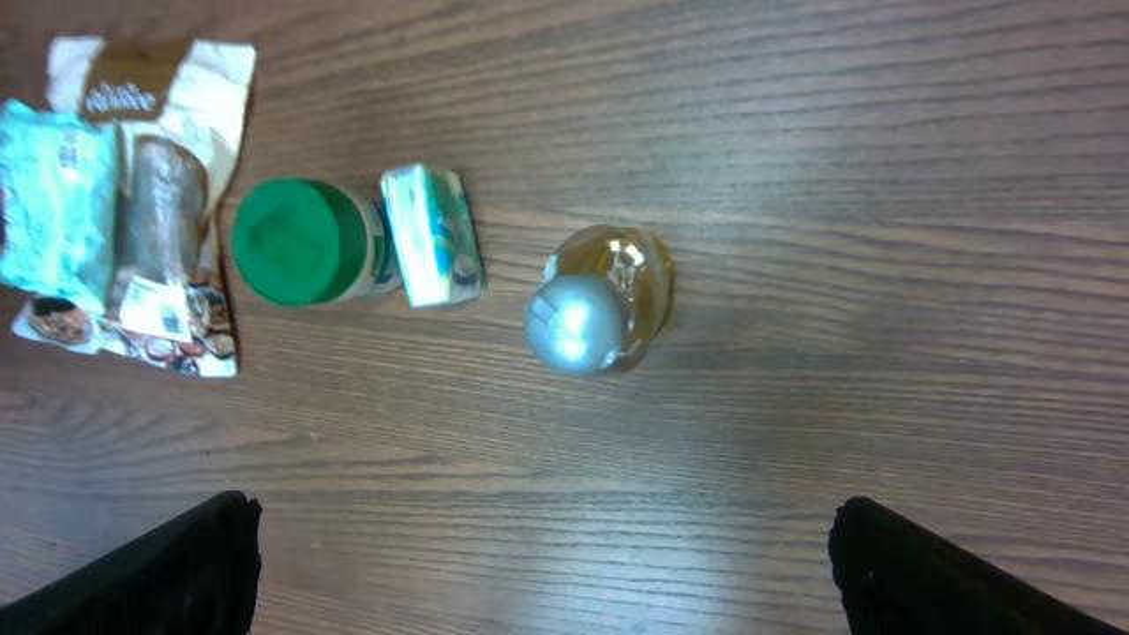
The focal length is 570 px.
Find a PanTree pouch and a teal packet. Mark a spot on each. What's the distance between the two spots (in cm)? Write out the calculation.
PanTree pouch: pixel (166, 89), depth ≈ 36.4 cm
Teal packet: pixel (57, 150), depth ≈ 36.3 cm
Offset across the image ≈ 8.0 cm
Depth offset = 36.4 − 36.3 = 0.1 cm
Straight-line distance = √(offset across the image² + depth offset²) = √(8.0² + 0.1²) = 8.0 cm
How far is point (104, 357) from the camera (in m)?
0.440
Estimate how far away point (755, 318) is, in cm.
31.6
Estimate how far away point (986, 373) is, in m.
0.290
